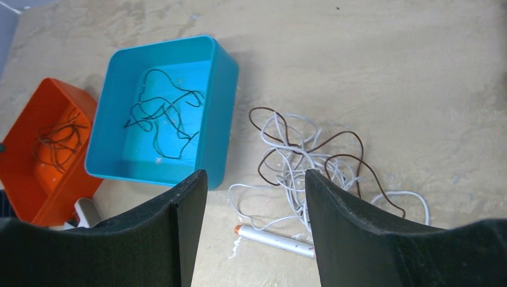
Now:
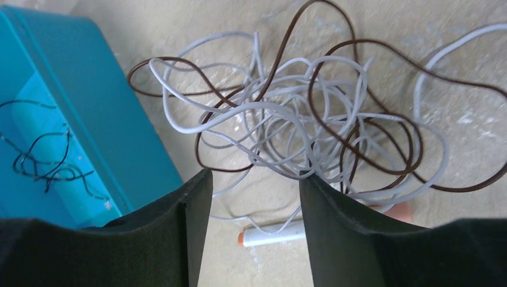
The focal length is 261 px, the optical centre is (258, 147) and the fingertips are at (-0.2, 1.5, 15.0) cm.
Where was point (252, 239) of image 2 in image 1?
[246, 231]
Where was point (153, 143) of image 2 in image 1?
[224, 144]
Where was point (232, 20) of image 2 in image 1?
[312, 113]
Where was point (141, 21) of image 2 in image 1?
[265, 82]
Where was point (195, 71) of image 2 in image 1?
[283, 125]
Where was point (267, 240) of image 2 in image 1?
[254, 236]
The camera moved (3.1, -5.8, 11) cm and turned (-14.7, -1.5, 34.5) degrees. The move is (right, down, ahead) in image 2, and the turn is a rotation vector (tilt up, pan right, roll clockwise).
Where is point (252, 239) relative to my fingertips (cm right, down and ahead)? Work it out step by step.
Same point in image 1: (246, 231)
Lens distortion: small
With the camera's turn undone = (246, 231) rotated by (14.7, 1.5, -34.5) degrees = (281, 156)
Shift in y = 156 - 239 = -83 px
Pixels from centre = 156 - 147 = 9 px
Depth = (focal length * move down - pixels from centre * move ahead) / shift = (261 * (-5.8) - 9 * 11) / (-83) = (-1513.8 - 99) / (-83) = -1612.8 / (-83) = 19.4 cm
Right of the camera = (x - centre x) * depth / focal length = (252 - 258) * 19.4 / 261 = -0.4 cm
Down from the camera = (y - centre y) * depth / focal length = (239 - 147) * 19.4 / 261 = 6.8 cm
Offset = (right, down, depth) - fingertips = (-0.4, 6.8, 19.4) - (-0.2, 1.5, 15.0) = (-0.2, 5.3, 4.4) cm
Would closing now pinch that exact spot? no
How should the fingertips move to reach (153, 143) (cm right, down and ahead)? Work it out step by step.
Same point in image 1: (224, 144)
Lens distortion: small
With the camera's turn undone = (224, 144) rotated by (14.7, 1.5, -34.5) degrees = (214, 98)
Shift in x = 214 - 153 = 61 px
Pixels from centre = 214 - 258 = -44 px
Depth = (focal length * move right - pixels from centre * move ahead) / shift = (261 * 3.1 - (-44) * 11) / 61 = (809.1 - (-484)) / 61 = 1293.1 / 61 = 21.2 cm
Right of the camera = (x - centre x) * depth / focal length = (153 - 258) * 21.2 / 261 = -8.5 cm
Down from the camera = (y - centre y) * depth / focal length = (143 - 147) * 21.2 / 261 = -0.3 cm
Offset = (right, down, depth) - fingertips = (-8.5, -0.3, 21.2) - (-0.2, 1.5, 15.0) = (-8.3, -1.8, 6.2) cm
Would closing now pinch that exact spot? no
